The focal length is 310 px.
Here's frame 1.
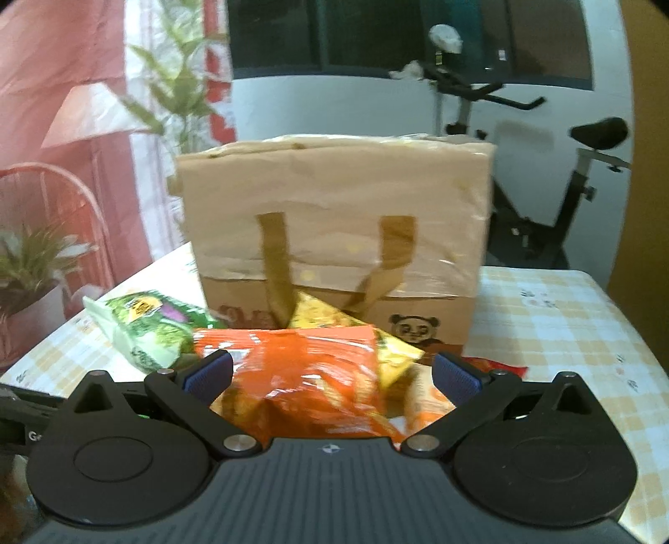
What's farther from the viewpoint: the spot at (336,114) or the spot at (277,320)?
The spot at (336,114)
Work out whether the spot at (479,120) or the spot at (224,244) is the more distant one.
The spot at (479,120)
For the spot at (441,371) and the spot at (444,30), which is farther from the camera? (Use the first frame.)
The spot at (444,30)
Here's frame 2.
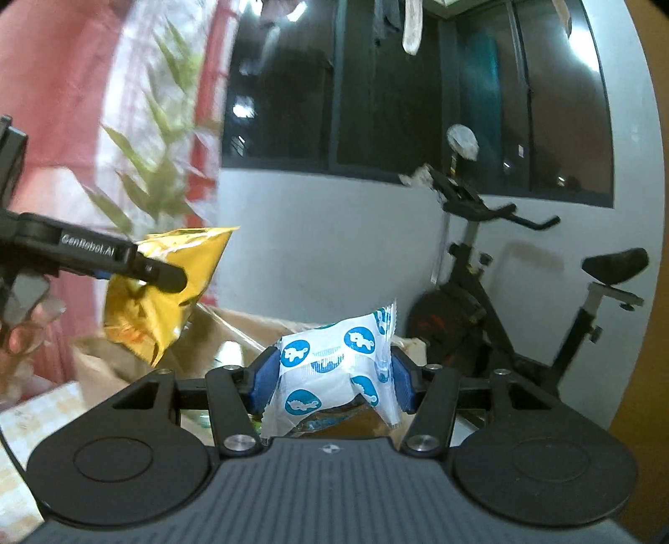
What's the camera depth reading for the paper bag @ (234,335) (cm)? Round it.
Approximately 36 cm
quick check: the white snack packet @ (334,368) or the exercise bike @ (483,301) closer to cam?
The white snack packet
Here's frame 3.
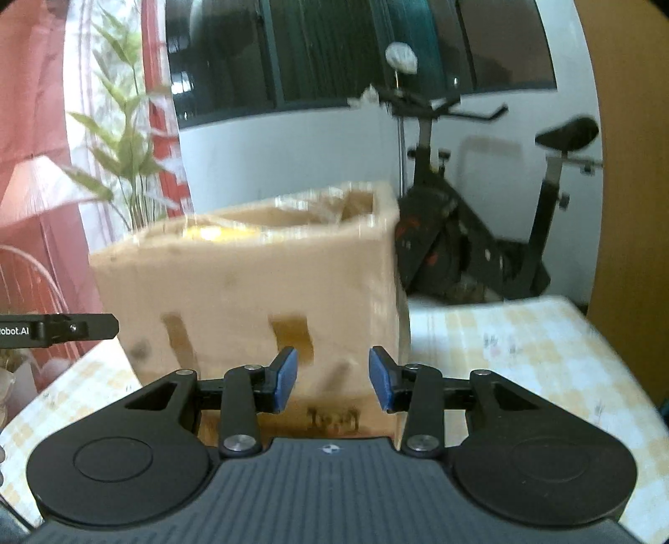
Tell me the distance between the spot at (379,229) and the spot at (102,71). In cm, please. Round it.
Approximately 85 cm
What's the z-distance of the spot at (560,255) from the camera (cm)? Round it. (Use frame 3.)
Approximately 104 cm
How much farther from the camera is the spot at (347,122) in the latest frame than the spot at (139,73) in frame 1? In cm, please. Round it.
94 cm
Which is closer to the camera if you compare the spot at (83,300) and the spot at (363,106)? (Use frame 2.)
The spot at (83,300)
